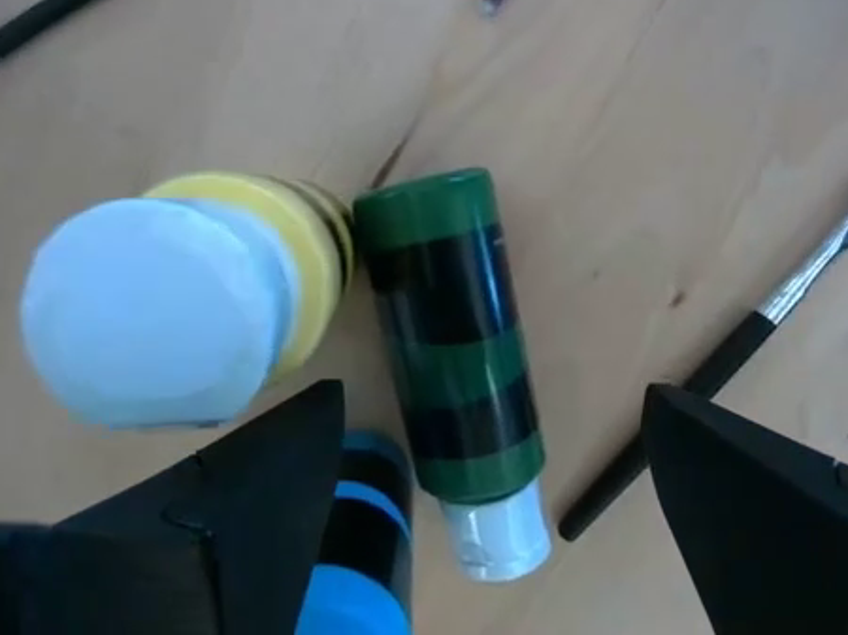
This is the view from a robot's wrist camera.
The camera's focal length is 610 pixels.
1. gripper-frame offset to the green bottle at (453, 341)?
0.6 centimetres left; 0.0 centimetres up; 2.9 centimetres forward
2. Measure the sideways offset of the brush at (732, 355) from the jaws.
7.2 centimetres right
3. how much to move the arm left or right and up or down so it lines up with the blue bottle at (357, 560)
2.5 centimetres left; 2.9 centimetres down
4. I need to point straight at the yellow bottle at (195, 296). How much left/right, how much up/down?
3.6 centimetres left; 3.4 centimetres up
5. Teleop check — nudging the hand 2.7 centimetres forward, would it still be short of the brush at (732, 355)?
yes
